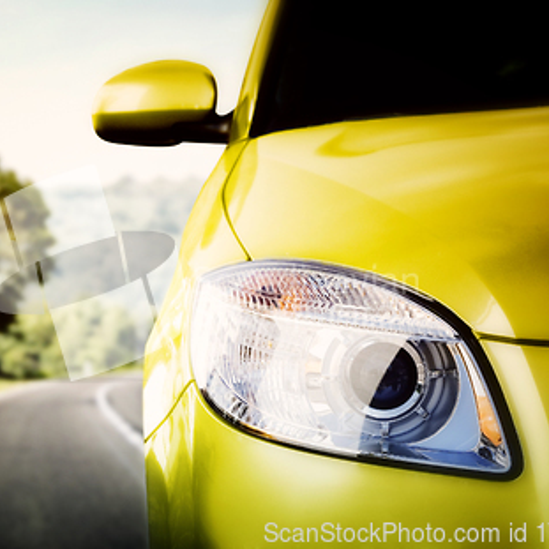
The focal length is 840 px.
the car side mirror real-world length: 0.26 meters
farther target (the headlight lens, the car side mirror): the car side mirror
